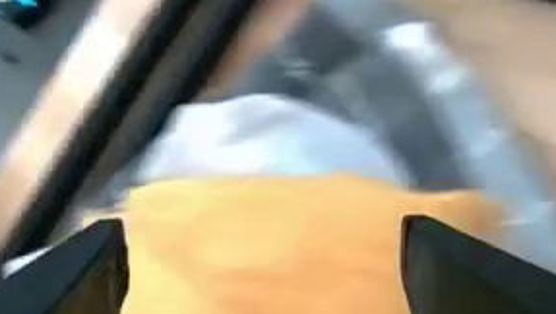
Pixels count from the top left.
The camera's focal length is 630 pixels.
range to point (456, 6) (millimetres)	290
point (84, 313) depth from viewpoint (millimetres)	78
depth reading for point (231, 31) (millimetres)	380
point (208, 41) depth from viewpoint (millimetres)	377
point (454, 41) z distance from camera (millimetres)	284
distance from camera to point (55, 262) (millimetres)	81
point (436, 33) distance from viewpoint (millimetres)	291
